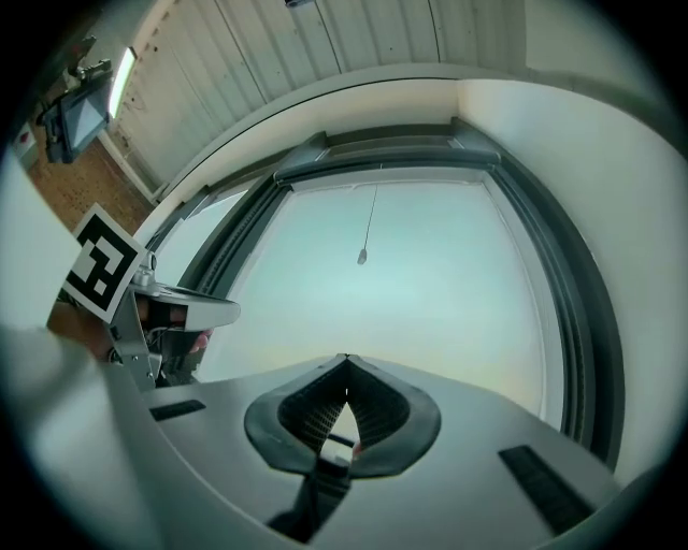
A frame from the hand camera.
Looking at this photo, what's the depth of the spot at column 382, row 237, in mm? 396
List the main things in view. Gripper, window, pale blind, hanging cord, square marker, strip light, dark screen-like device, panelled ceiling
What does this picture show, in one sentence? It shows a wide-angle view from a gripper-mounted camera facing a window with a pale blind and a hanging pull cord.
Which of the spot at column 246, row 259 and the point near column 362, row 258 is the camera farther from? spot at column 246, row 259
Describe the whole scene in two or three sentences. A fisheye view looks past a grey gripper with dark, ribbed fingers towards a dark-framed window covered by a pale blind, with a cord hanging in front of it. A black-and-white square marker and some metal hardware are on the left. Pale walls, a panelled ceiling, a lit strip light and a dark screen-like device surround the window.
